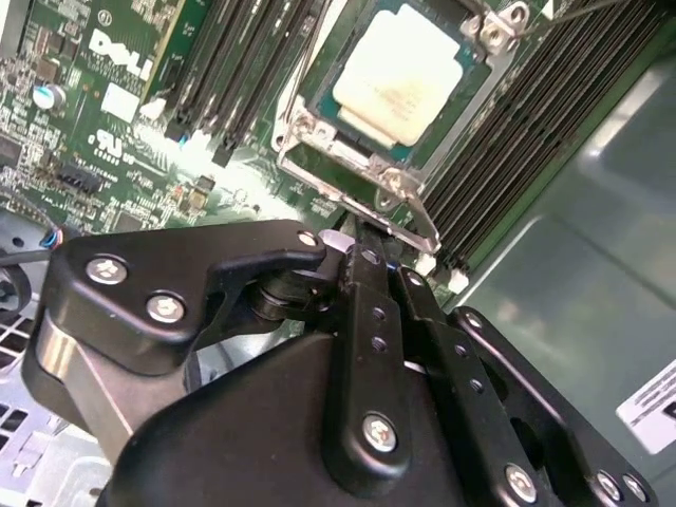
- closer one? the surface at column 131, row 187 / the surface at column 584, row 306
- In this photo, of the surface at column 131, row 187 and the surface at column 584, row 306, the one closer to the camera is the surface at column 584, row 306.
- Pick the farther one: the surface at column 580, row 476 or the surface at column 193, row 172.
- Between the surface at column 580, row 476 and the surface at column 193, row 172, the greater distance from the camera belongs to the surface at column 193, row 172.
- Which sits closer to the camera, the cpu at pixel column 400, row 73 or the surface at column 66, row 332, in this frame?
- Between the surface at column 66, row 332 and the cpu at pixel column 400, row 73, the nearer to the camera turns out to be the surface at column 66, row 332.
